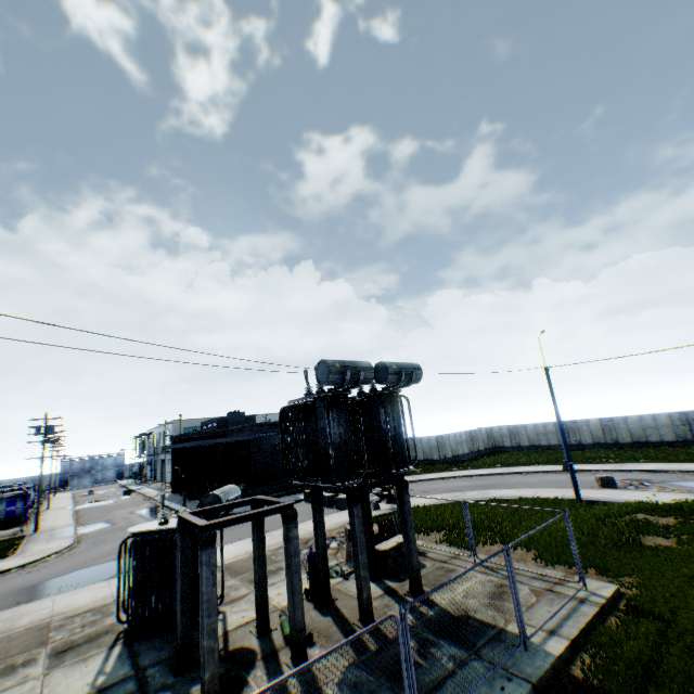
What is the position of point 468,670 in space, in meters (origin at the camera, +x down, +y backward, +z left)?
(7.09, -7.61, -2.67)

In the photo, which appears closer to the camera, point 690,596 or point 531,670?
point 531,670

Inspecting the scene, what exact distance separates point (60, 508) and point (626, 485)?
5841 centimetres

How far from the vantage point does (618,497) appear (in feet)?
64.1

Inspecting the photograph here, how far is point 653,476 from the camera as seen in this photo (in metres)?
24.3

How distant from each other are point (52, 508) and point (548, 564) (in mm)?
55736

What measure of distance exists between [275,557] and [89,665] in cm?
776

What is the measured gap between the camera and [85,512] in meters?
38.3

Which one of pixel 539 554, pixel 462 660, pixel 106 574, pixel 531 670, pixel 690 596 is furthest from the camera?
pixel 106 574

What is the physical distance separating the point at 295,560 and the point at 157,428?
67.4 meters

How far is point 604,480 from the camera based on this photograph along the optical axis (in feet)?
72.7

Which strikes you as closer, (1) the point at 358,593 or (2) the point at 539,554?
(1) the point at 358,593

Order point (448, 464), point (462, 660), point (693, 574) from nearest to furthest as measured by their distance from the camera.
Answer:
point (462, 660) → point (693, 574) → point (448, 464)

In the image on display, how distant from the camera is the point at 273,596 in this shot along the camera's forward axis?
12.2 meters

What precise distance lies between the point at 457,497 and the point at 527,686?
58.8ft

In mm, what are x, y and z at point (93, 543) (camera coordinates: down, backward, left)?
(13444, -23703, 17296)

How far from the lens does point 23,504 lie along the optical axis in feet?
113

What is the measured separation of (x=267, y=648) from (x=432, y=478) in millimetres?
26315

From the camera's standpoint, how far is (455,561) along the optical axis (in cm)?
1345

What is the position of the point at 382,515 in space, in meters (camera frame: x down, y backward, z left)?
(10.66, -21.94, -2.23)

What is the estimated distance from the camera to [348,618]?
10.3 meters

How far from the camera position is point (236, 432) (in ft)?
127

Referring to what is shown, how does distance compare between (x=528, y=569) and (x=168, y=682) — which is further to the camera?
(x=528, y=569)
